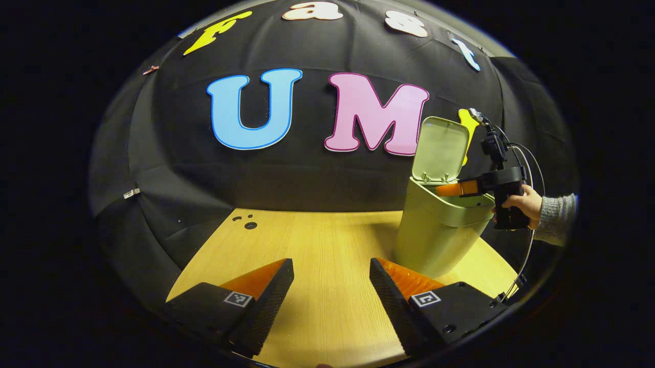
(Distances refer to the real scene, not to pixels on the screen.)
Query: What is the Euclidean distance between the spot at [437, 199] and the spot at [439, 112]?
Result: Roughly 42.9 cm in a straight line.
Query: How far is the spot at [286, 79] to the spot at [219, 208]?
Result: Around 66.8 cm, point to point.
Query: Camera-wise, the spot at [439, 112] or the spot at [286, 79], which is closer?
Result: The nearer one is the spot at [286, 79].
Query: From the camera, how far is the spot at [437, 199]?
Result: Somewhere near 26.6 cm.
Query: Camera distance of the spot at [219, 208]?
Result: The camera is 64.3 cm from the spot at [219, 208].
